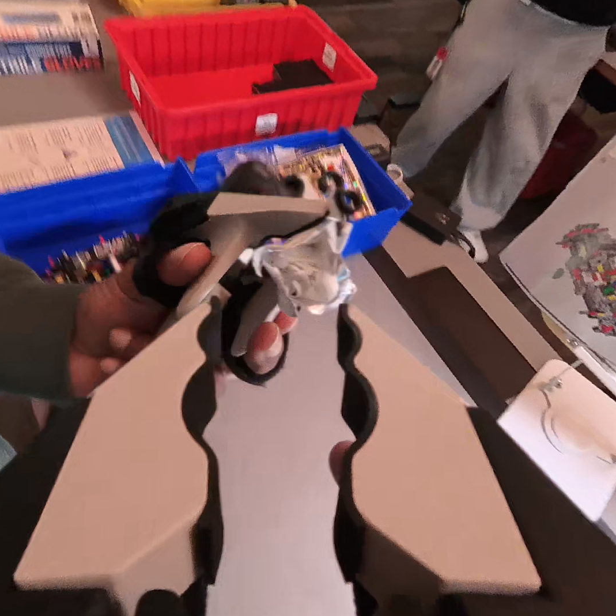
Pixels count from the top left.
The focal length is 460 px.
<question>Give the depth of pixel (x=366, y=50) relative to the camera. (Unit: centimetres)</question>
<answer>Its depth is about 290.7 centimetres.</answer>
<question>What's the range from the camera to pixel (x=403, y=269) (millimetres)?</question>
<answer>833 millimetres from the camera.</answer>
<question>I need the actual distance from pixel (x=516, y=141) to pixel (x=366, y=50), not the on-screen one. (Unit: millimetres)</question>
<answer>My estimate is 1680 millimetres.</answer>
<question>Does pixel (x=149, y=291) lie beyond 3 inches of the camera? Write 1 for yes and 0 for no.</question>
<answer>1</answer>
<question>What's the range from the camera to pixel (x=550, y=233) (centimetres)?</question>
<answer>Estimated at 62.3 centimetres.</answer>
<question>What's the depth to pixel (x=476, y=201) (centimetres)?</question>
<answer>I'd estimate 179.4 centimetres.</answer>
